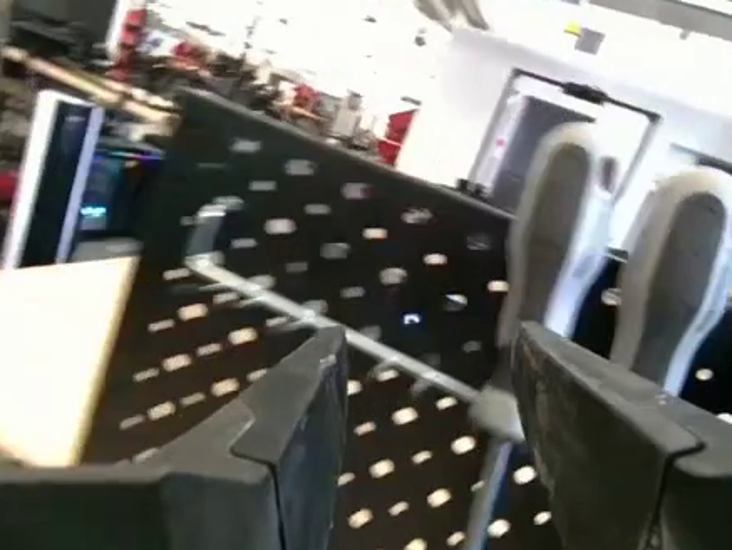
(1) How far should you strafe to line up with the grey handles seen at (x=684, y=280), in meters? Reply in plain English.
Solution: Relative to the jaws, the side-to-side position of the grey handles seen at (x=684, y=280) is 0.083 meters to the right.
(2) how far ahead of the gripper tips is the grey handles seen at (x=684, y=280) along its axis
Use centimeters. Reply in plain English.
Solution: The gripper's remaining advance to be level with the grey handles seen at (x=684, y=280) is 5.3 centimeters.
